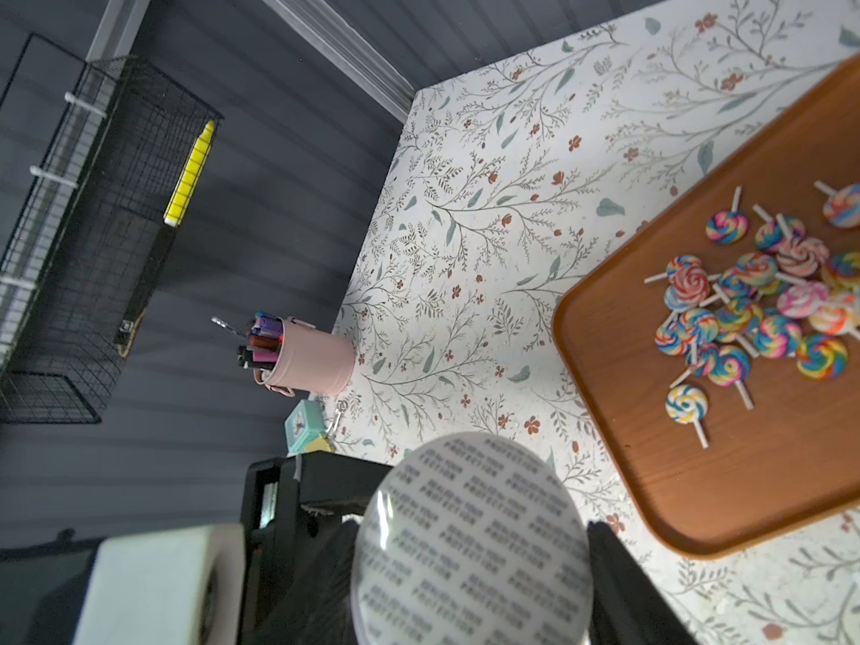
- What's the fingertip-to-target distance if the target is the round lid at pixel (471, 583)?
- 2.7cm from the fingertips.
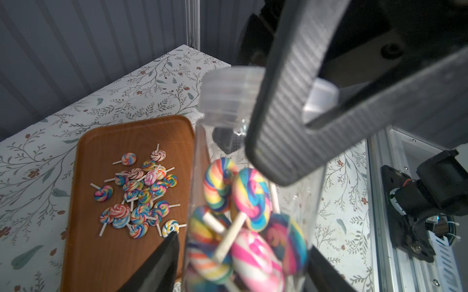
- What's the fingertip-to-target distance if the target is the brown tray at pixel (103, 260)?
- 25.3cm from the fingertips.
